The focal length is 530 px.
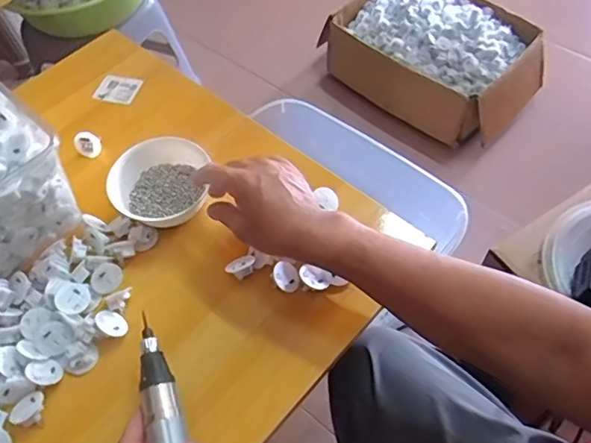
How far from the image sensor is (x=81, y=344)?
519 mm

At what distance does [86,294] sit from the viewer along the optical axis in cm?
54.2

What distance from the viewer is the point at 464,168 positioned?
123.7cm

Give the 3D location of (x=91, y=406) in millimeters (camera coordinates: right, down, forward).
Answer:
(-196, 179, 509)

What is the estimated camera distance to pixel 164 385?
450 millimetres

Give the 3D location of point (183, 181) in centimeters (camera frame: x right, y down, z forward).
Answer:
(-13.2, -4.7, 62.3)

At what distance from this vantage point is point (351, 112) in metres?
1.345

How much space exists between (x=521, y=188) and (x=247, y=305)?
3.156 feet

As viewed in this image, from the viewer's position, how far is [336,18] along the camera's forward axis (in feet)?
4.143

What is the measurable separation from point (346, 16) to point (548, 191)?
65.2 cm

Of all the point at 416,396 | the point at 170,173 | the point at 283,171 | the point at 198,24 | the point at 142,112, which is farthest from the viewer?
the point at 198,24

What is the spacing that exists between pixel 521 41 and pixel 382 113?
358 mm

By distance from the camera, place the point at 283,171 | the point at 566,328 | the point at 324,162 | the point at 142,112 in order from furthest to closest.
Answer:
the point at 324,162 → the point at 142,112 → the point at 283,171 → the point at 566,328

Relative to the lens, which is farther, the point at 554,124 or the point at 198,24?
the point at 198,24

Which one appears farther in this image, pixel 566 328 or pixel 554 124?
pixel 554 124

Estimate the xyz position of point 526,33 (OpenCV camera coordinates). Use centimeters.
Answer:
(55.5, -45.1, 127.0)

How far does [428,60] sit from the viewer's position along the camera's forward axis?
1.178 meters

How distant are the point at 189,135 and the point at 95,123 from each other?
13.0 cm

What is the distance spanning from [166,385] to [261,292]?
0.142 metres

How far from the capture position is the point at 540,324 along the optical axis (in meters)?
0.389

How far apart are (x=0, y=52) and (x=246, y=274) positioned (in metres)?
1.205

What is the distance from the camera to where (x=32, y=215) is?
536 millimetres

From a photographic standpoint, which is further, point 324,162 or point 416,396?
point 324,162
